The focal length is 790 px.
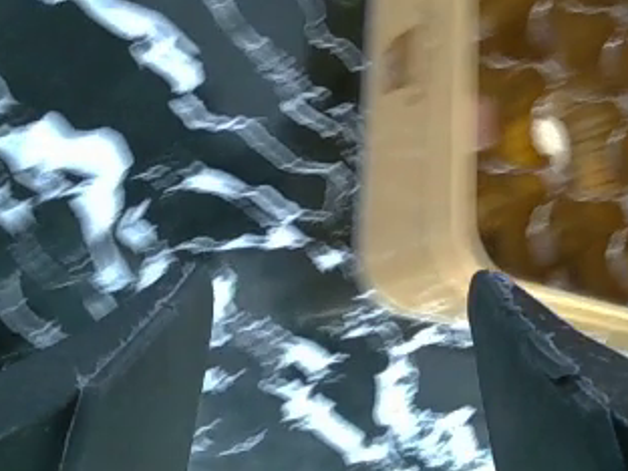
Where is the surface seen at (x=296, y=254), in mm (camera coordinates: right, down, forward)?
(-6, 6, 281)

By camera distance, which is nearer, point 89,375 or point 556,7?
point 89,375

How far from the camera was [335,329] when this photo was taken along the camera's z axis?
11.13 inches

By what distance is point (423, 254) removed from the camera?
0.837 ft

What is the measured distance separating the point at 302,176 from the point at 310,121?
22 mm

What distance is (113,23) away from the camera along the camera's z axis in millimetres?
263

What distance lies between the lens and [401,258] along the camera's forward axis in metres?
0.267

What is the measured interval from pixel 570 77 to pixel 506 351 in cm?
22.2

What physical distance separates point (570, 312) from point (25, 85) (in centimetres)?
19.5

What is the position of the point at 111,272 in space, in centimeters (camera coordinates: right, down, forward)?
(-6.2, 1.1, 24.5)

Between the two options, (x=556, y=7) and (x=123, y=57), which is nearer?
(x=123, y=57)

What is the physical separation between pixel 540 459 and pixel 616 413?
0.024 meters

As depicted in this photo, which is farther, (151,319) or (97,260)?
(97,260)

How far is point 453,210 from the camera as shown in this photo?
0.791 ft

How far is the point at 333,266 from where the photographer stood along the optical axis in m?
0.288

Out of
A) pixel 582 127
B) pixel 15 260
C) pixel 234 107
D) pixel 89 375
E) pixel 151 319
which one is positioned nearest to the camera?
pixel 89 375

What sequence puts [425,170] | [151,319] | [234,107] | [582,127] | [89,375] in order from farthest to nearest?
[582,127] > [234,107] > [425,170] > [151,319] > [89,375]

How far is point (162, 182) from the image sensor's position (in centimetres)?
26.0

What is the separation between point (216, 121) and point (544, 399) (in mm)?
195

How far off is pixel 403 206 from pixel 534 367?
0.164m

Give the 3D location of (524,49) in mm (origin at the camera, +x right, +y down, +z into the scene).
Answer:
(84, -74, 306)

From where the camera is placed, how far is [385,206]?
0.277m

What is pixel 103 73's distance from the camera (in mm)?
257
